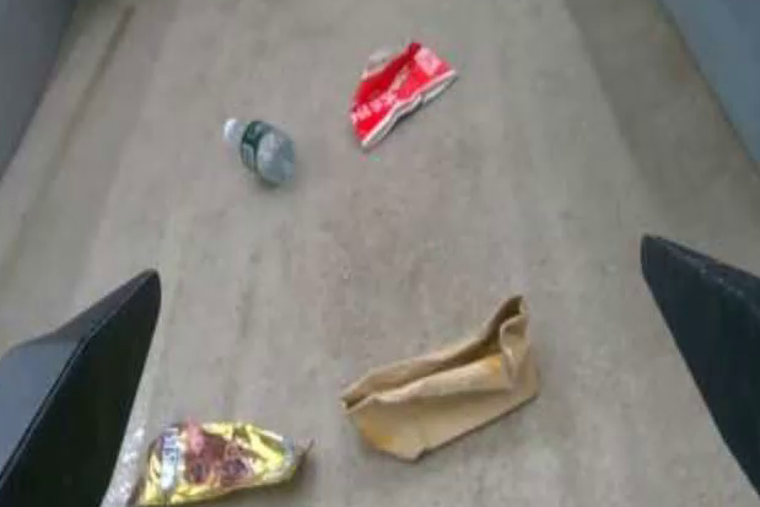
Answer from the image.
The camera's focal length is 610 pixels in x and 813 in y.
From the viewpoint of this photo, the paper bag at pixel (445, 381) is 54.9 cm away.
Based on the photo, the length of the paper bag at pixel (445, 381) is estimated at 16.8 cm.
